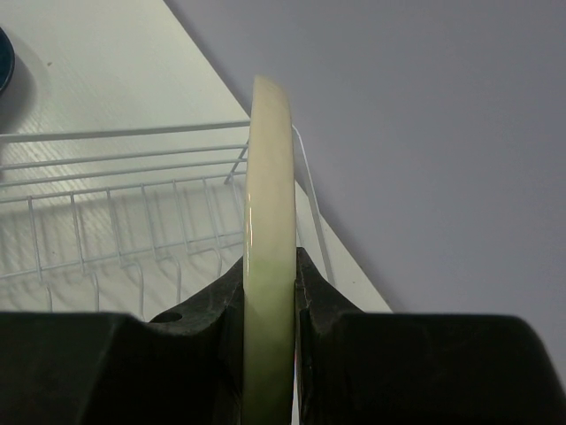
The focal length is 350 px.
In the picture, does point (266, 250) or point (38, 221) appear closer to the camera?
point (266, 250)

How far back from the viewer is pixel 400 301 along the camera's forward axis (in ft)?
1.383

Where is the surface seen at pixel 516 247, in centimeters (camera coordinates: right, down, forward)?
(19.0, 3.1, 29.0)

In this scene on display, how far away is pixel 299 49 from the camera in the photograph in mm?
324

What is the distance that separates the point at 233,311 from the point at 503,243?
29.1 centimetres

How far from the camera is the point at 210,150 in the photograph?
1.274 feet

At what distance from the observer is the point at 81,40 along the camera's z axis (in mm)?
354

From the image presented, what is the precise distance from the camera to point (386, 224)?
0.367 meters

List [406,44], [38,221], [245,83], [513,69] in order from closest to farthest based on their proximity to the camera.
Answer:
[513,69], [406,44], [38,221], [245,83]

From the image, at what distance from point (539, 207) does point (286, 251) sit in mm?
244

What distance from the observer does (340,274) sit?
0.416 metres

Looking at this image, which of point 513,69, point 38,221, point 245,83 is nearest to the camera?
point 513,69

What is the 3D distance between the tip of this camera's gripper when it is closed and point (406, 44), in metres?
0.204

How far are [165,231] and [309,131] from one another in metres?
0.182

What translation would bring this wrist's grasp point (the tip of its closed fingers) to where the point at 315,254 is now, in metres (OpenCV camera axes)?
(0.035, 0.033, 0.259)

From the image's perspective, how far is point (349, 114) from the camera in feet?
1.078

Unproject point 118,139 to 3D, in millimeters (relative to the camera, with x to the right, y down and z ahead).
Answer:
(-174, -72, 349)

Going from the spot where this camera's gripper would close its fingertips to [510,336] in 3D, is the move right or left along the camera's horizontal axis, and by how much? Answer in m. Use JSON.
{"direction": "right", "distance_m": 0.026}

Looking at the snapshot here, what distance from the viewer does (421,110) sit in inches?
11.08

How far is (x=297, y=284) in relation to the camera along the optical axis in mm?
99

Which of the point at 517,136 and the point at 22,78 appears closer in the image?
the point at 517,136

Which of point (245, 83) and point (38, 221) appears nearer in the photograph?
point (38, 221)

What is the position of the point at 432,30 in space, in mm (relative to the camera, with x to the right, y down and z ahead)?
(101, -128, 244)

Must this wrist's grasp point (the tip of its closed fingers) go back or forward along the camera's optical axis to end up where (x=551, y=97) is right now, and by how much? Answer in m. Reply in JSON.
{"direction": "forward", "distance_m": 0.070}

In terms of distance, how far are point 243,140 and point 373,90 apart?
16.9cm

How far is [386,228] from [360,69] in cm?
16.4

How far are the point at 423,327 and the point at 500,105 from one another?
26.4 centimetres
